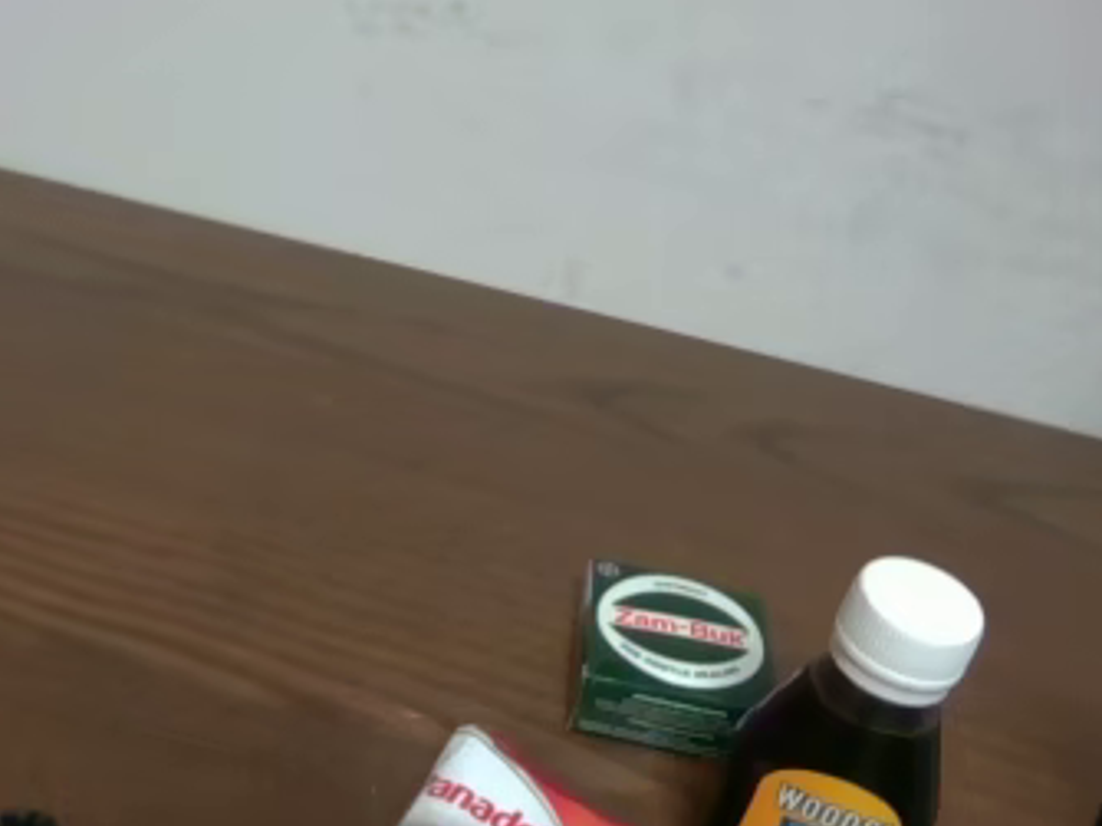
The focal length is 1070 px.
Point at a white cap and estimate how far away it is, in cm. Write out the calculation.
Position in the image: (906, 643)
Edge pixels: (874, 696), (937, 570)
Size in pixels = sqrt((937 - 874)^2 + (696 - 570)^2) = 141 px
Physical size ≈ 3.3 cm
Distance from the camera = focal length * physical size / size in pixels = 1070 * 3.3 / 141 = 25.0 cm
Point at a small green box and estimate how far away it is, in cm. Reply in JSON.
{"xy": [669, 666], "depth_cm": 33.5}
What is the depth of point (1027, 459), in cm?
56.8
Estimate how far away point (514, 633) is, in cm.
37.3
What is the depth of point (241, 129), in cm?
59.9
